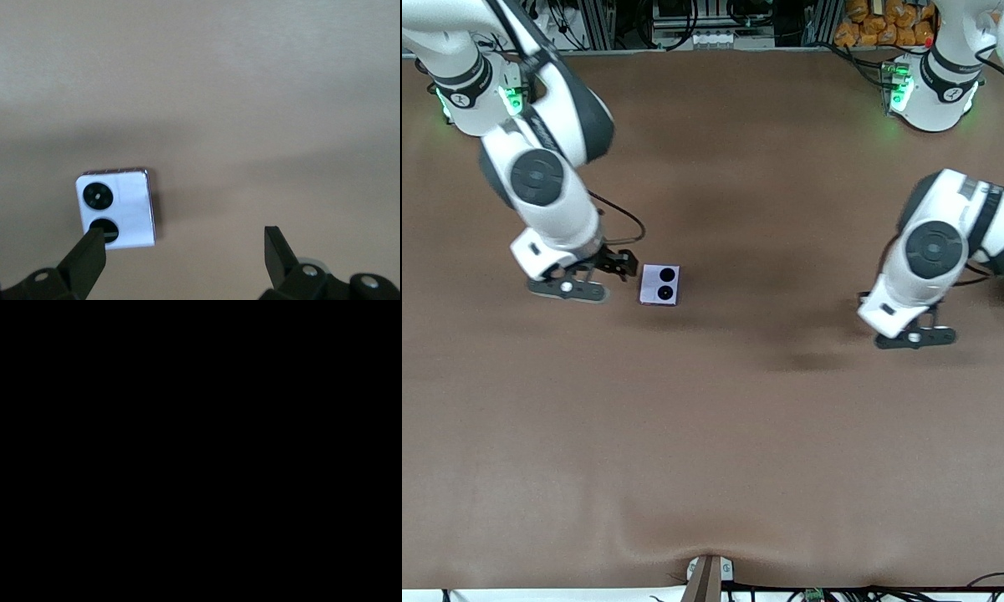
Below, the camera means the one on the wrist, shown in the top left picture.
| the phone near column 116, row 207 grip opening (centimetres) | 7.4 |
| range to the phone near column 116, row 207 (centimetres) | 27.5 |
